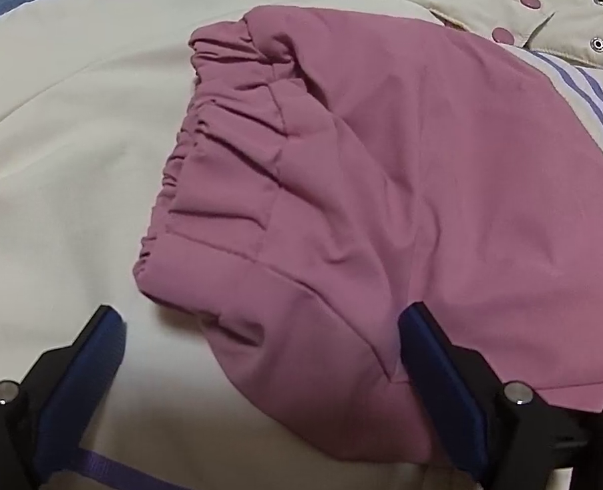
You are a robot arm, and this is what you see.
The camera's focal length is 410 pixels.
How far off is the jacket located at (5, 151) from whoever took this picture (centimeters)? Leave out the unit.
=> 11.3
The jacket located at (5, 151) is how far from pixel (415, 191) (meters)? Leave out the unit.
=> 0.137
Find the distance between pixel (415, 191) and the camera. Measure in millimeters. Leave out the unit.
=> 116
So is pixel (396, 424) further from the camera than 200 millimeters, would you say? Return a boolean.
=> false
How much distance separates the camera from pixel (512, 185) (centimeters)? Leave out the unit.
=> 12.3
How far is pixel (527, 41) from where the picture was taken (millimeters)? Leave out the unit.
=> 203
